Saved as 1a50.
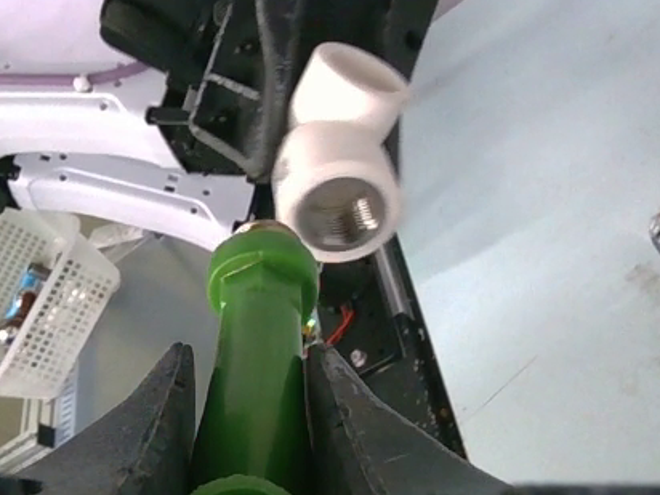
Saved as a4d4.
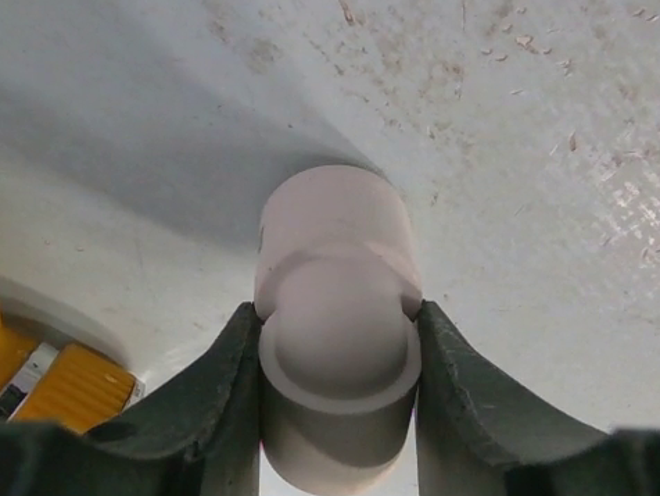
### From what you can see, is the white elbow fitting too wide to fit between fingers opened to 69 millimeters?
No.

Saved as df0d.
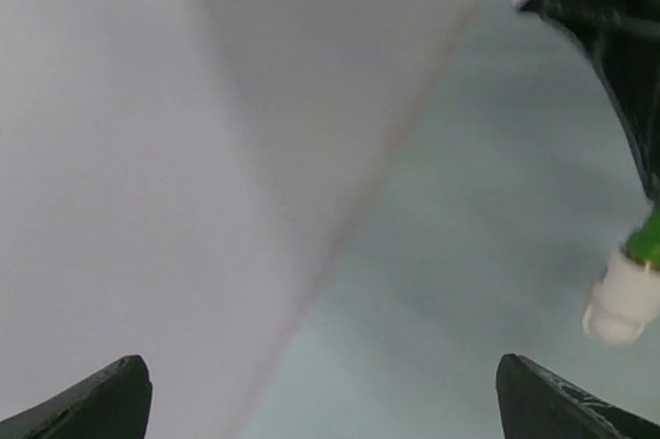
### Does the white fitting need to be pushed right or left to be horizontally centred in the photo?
Left.

